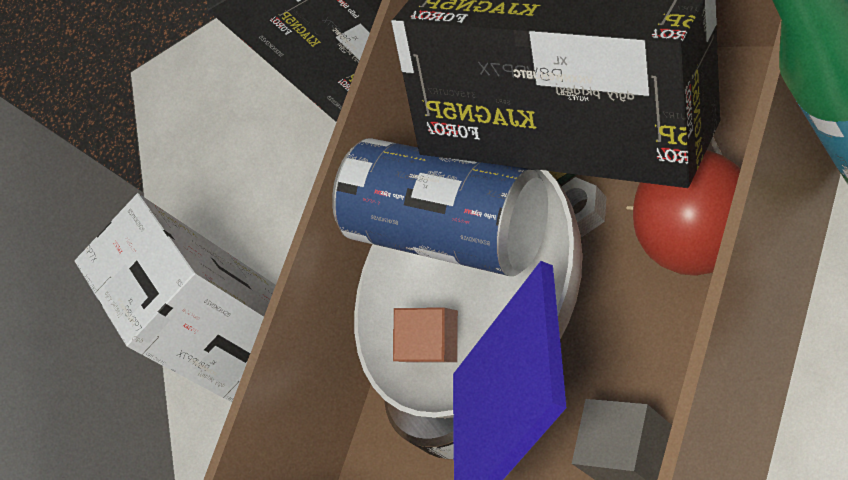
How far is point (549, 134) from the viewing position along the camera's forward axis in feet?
2.55

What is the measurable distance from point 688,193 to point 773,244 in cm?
6.1

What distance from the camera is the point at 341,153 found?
2.947 feet

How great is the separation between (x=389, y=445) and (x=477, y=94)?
10.42 inches

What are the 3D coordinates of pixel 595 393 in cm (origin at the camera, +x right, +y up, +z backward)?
(10.8, -9.6, -84.7)

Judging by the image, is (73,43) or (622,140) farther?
(73,43)

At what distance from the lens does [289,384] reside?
0.88 m

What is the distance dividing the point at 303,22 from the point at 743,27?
0.31 metres

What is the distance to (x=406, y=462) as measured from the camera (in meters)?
0.90

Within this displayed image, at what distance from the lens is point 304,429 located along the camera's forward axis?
890 mm

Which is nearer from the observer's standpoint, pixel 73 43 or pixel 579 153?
pixel 579 153

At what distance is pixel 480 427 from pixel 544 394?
0.07m

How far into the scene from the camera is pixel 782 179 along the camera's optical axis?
0.75m

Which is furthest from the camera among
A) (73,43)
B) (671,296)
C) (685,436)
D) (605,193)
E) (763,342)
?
(73,43)

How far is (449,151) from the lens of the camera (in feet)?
2.69

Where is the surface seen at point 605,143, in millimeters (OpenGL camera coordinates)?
(103, 55, -765)

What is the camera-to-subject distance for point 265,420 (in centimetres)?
85.9
